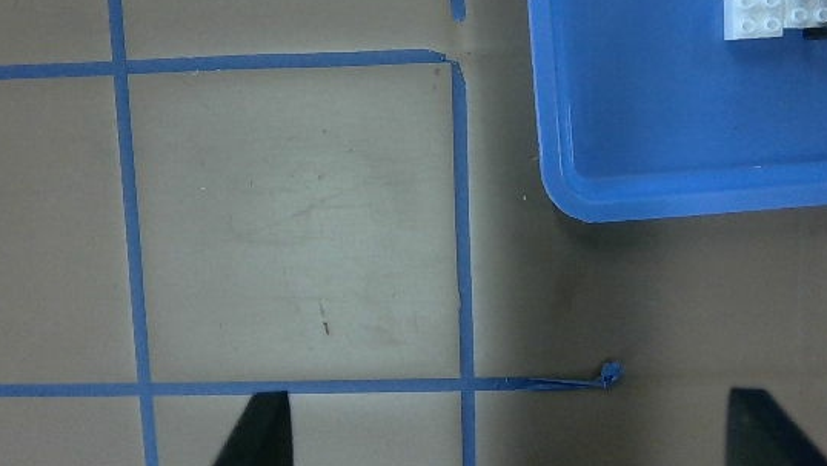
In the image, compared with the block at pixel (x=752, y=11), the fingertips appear lower.
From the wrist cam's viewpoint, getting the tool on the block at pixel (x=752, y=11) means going up.
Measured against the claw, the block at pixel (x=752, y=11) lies right.
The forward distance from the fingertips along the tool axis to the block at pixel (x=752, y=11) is 32.0 cm.
